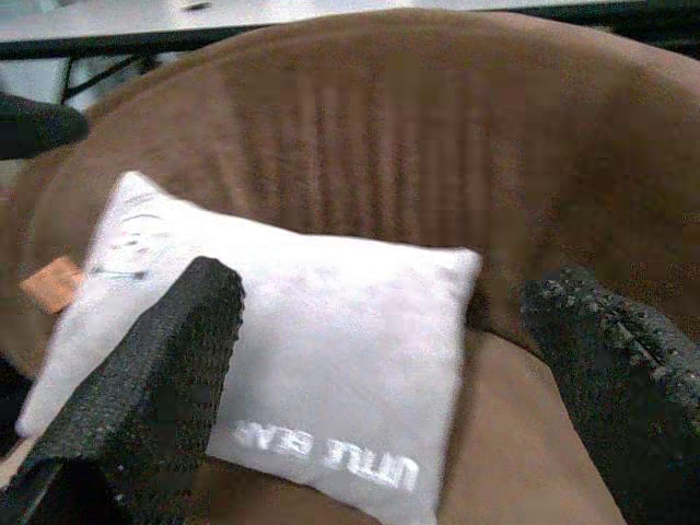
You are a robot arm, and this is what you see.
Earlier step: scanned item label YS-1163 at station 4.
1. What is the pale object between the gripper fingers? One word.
Pillow
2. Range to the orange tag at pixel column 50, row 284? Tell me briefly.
Maybe 480 millimeters.
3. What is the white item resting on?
A brown, soft-looking surface
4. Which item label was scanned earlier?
The label scanned earlier was YS-1163.
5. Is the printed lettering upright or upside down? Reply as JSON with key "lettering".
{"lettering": "upside down"}
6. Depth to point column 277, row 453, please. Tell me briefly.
The camera is 371 millimeters from point column 277, row 453.
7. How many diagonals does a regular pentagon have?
A regular pentagon has five diagonals.
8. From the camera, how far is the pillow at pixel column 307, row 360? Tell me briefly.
Approximately 378 millimeters.
